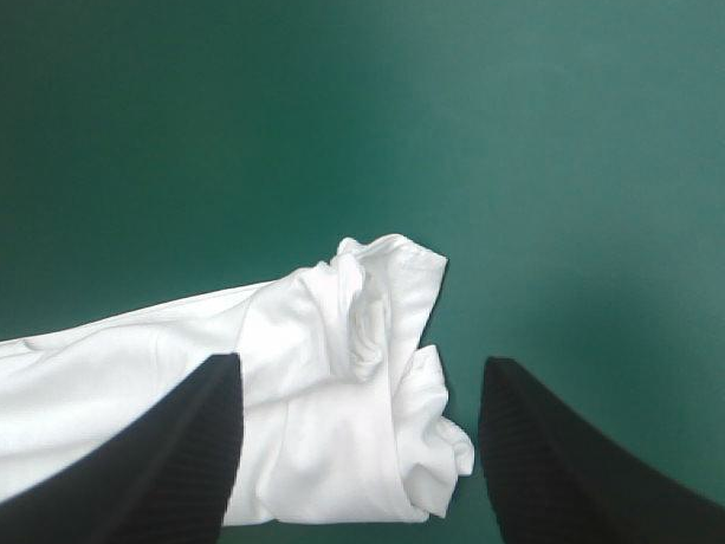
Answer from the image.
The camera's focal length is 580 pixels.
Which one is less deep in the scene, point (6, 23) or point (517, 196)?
point (517, 196)
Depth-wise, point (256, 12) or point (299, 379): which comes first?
point (299, 379)
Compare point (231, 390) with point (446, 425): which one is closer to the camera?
point (231, 390)
